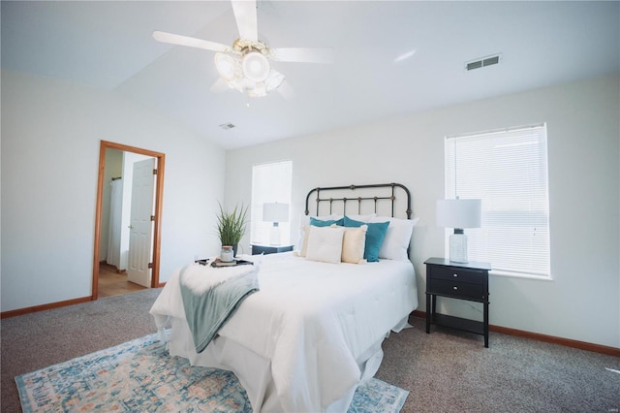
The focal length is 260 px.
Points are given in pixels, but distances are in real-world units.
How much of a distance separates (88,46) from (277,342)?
139 inches

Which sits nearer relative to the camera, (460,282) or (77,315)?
(460,282)

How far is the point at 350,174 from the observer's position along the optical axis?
12.8 feet

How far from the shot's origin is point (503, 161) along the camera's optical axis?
289cm

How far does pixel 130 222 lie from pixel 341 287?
493 cm

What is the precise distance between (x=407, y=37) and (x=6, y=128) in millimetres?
4367

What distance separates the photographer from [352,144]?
3.88 metres

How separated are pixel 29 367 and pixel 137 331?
0.78 metres

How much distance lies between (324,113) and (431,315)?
2.83 metres

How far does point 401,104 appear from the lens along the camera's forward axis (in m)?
3.24

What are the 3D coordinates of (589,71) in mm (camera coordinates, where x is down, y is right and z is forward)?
(-1230, 2543, 2408)

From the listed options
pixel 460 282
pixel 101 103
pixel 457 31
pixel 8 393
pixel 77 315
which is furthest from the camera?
pixel 101 103

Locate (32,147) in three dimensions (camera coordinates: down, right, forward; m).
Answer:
(-0.70, -3.32, 3.16)

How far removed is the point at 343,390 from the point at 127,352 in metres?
1.96

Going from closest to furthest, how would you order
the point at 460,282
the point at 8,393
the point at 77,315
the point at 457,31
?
the point at 8,393, the point at 457,31, the point at 460,282, the point at 77,315

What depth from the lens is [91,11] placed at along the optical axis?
235 cm

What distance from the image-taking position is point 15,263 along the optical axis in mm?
3047

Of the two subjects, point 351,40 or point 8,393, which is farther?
point 351,40

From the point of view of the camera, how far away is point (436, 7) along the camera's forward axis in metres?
2.03

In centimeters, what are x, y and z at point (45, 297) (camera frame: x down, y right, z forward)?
(111, -325, 324)

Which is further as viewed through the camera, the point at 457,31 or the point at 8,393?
the point at 457,31

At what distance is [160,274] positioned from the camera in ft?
14.5

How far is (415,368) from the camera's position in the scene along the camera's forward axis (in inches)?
81.7
